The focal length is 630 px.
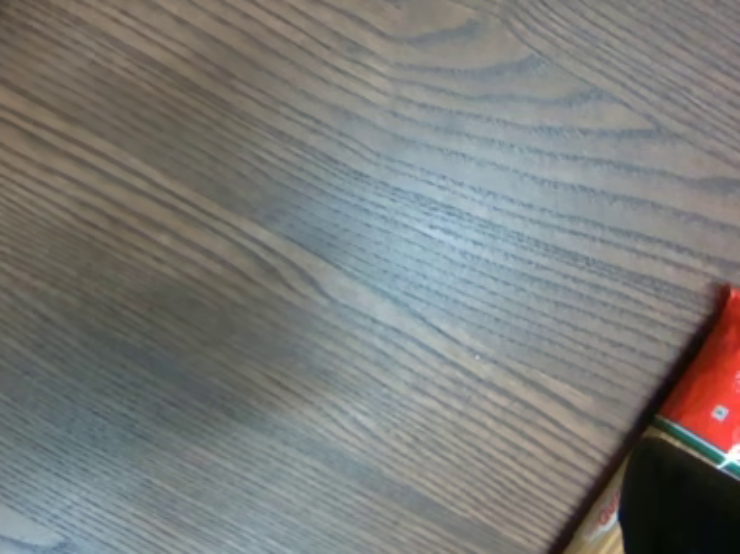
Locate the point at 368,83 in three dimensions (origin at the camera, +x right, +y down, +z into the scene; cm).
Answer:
(-0.1, -8.3, 26.8)

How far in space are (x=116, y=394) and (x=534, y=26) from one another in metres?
0.24

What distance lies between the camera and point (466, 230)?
0.28 m

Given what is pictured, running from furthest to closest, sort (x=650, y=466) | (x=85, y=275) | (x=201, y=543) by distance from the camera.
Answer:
1. (x=201, y=543)
2. (x=85, y=275)
3. (x=650, y=466)

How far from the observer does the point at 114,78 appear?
24.9 centimetres

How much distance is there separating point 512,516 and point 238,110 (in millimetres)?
219

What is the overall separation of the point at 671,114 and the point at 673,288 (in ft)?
0.25

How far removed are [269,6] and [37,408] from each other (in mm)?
200

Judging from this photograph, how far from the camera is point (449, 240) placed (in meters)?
0.28

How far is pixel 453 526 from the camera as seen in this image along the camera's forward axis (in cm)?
29.5

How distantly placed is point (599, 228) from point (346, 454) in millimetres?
150

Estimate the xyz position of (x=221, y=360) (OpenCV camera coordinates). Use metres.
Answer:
(-0.065, 0.036, 0.269)

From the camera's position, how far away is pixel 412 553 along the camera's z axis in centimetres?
29.3

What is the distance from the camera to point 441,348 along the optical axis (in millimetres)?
286

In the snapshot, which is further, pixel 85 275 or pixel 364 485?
pixel 364 485

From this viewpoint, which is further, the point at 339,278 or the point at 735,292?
the point at 735,292

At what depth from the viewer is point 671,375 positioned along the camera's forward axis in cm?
30.6

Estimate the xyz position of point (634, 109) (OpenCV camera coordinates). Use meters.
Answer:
(0.115, -0.074, 0.290)

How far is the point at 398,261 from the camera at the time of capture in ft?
0.91

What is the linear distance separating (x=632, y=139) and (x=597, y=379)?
108 millimetres

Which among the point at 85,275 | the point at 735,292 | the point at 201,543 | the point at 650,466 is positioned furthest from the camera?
the point at 735,292

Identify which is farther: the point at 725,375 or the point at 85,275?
the point at 725,375

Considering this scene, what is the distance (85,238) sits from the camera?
0.25 metres
